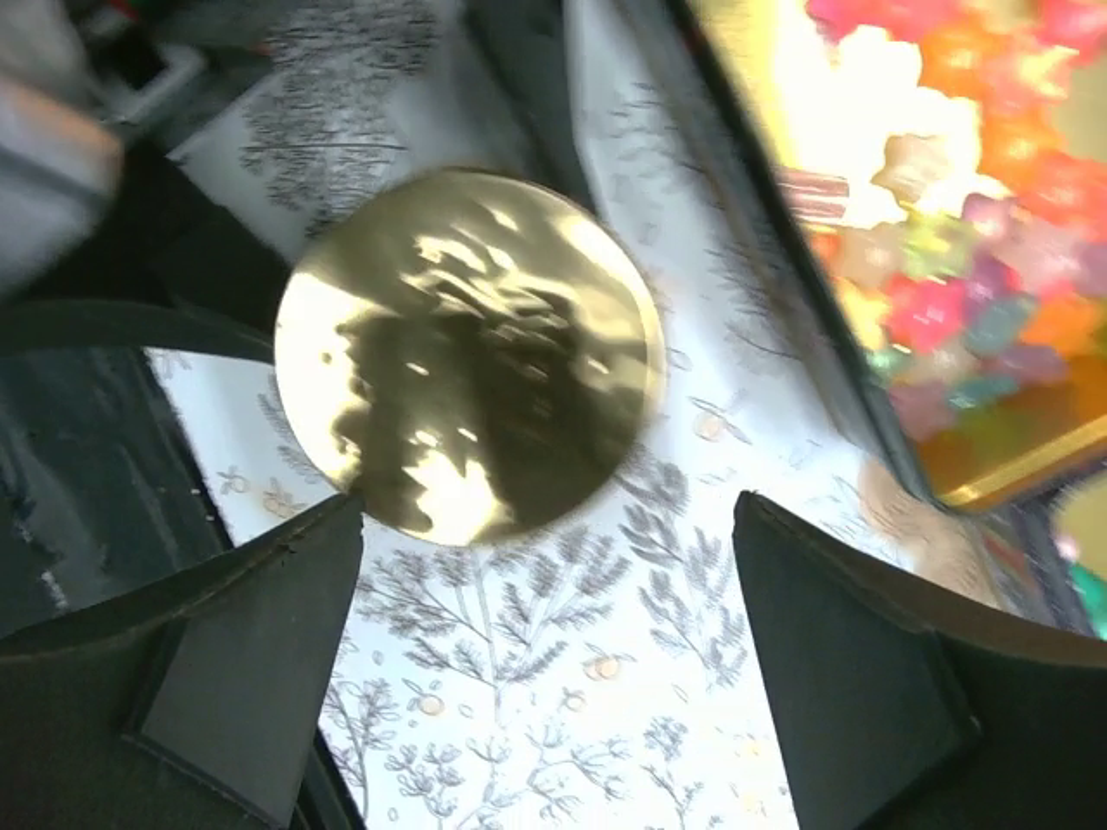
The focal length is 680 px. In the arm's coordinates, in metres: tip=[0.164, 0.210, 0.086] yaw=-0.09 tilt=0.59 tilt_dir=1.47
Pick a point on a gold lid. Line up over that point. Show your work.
Gold lid: pixel (471, 350)
Spot straight below the gripper: (548, 502)
Offset right in the picture ≈ -0.016 m
Offset up in the picture ≈ 0.035 m
Picture right, in the arm's axes = (cos(yaw), sin(yaw)) = (cos(-0.09), sin(-0.09)) = (0.996, -0.090)
Picture up, in the arm's axes = (-sin(yaw), cos(yaw)) = (0.090, 0.996)
Move = offset right × picture right + offset up × picture up = -0.016 × (0.996, -0.090) + 0.035 × (0.090, 0.996) = (-0.013, 0.036) m
New position = tip + move = (0.164, 0.210) + (-0.013, 0.036) = (0.151, 0.246) m
Distance to move = √((-0.013)² + 0.036²) = 0.038 m
Lined up before moving (within 0.02 m)? 0.038 ≥ 0.02, so no
